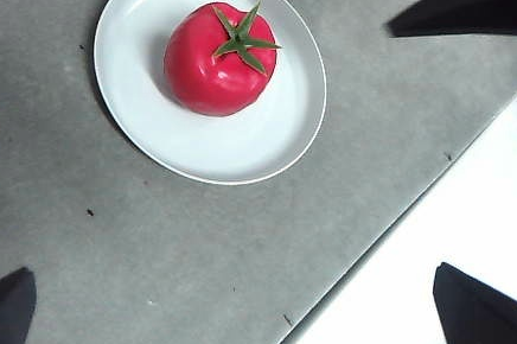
**What's the forward offset of the tomato located at (x=218, y=61) from the fingertips along the tool axis?**
Approximately 24.9 cm

**Where does the tomato located at (x=218, y=61) sit laterally compared with the fingertips?**
Left by 1.3 cm

